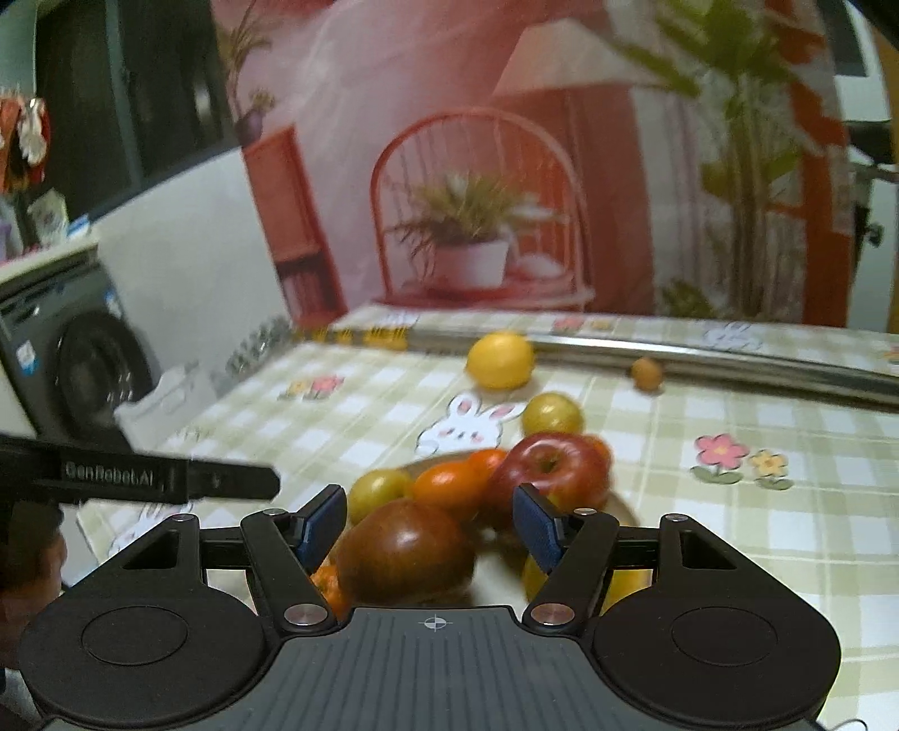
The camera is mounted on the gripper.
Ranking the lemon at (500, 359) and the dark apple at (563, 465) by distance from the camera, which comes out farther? the lemon
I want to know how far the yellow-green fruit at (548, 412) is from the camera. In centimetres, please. 28.3 cm, roughly.
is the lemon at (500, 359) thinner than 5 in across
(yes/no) Yes
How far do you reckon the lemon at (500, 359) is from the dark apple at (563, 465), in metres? approx 0.177 m
